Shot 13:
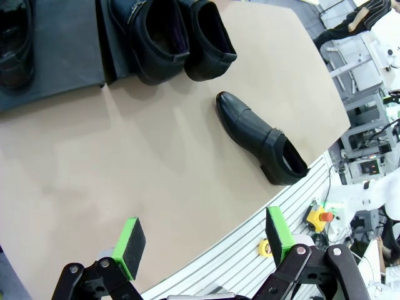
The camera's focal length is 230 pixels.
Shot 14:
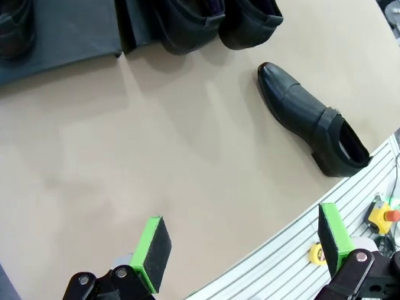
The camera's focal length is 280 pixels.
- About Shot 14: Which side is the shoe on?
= right
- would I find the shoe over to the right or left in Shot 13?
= right
